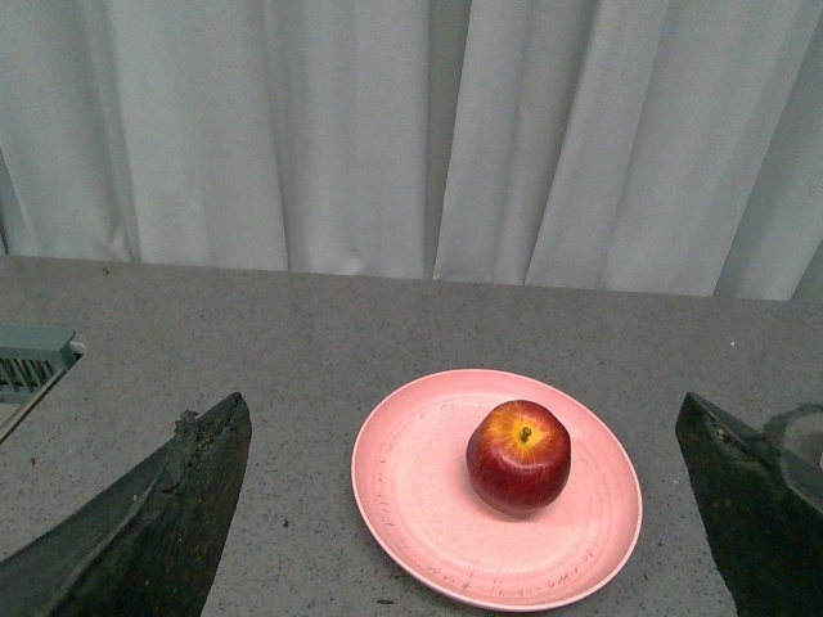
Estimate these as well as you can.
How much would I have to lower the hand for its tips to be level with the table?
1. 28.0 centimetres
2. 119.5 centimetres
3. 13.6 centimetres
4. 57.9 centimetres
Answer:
1
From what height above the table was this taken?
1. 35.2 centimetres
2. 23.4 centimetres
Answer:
1
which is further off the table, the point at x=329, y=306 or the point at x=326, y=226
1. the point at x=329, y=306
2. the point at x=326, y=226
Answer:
2
